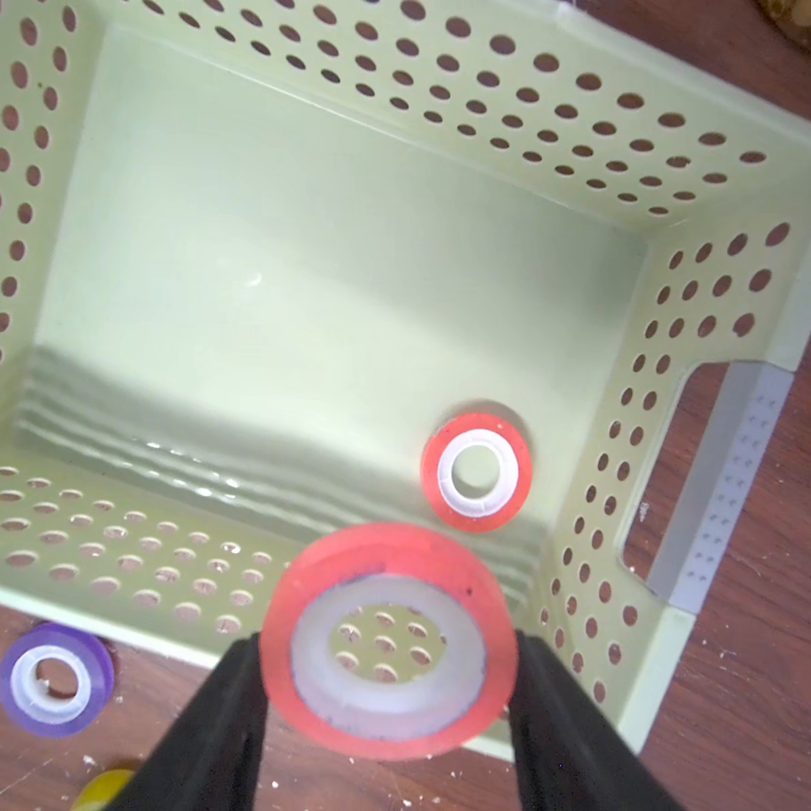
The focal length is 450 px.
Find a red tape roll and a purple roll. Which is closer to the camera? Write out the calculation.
Red tape roll: at (368, 553), depth ≈ 8.3 cm
Purple roll: at (53, 716), depth ≈ 23.1 cm
Depths: 8.3 < 23.1
Answer: red tape roll
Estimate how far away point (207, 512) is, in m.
0.23
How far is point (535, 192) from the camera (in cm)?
21.8
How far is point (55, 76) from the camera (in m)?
0.19
